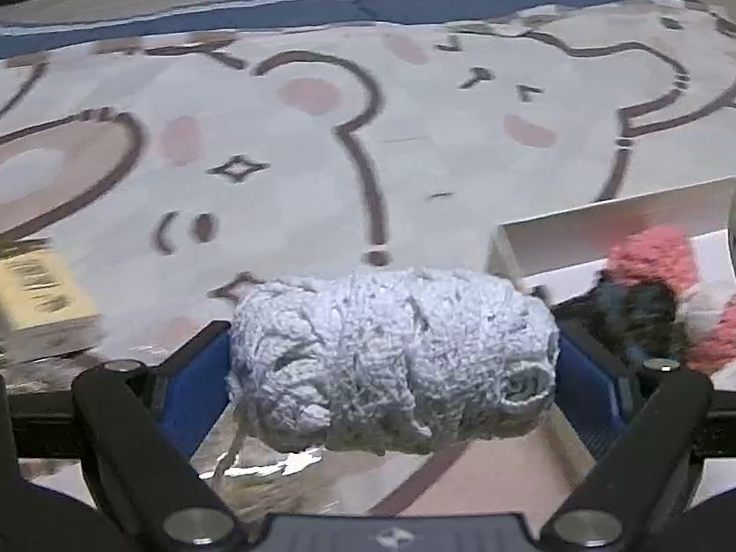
how far apart the cartoon blanket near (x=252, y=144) and the pale blue yarn ball near (x=394, y=362)
(Unit: mm) A rough figure will do. Tell me briefly. Around 345 millimetres.
